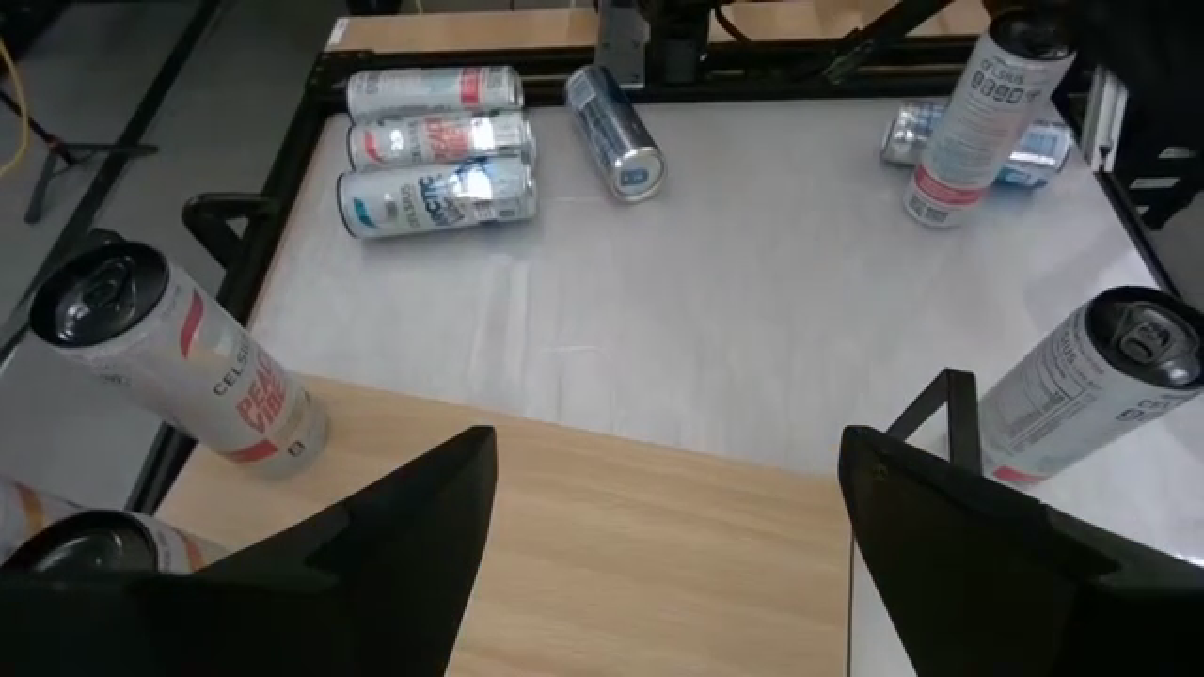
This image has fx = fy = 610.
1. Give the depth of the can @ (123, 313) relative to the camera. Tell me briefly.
24.9 cm.
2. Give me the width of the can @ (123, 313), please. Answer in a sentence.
It's about 5.7 cm across.
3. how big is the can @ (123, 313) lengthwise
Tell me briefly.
15.8 cm, roughly.
